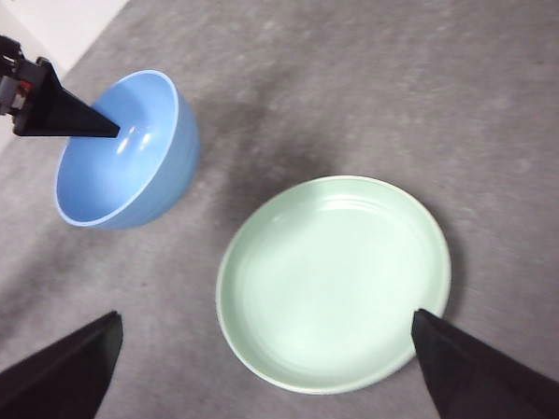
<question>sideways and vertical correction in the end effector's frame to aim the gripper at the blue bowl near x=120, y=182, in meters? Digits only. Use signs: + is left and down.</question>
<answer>+0.143, +0.040</answer>
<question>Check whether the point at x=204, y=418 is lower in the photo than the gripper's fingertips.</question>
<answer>yes</answer>
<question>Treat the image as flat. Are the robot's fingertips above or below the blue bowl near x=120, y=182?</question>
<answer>below</answer>
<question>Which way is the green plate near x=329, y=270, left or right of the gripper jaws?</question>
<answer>right</answer>
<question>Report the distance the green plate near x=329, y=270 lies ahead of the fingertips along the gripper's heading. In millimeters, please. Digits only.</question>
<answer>234</answer>
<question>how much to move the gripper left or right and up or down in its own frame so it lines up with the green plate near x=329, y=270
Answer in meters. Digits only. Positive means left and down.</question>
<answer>-0.056, +0.105</answer>
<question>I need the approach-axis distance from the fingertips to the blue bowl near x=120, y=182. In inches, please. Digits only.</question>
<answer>11.5</answer>
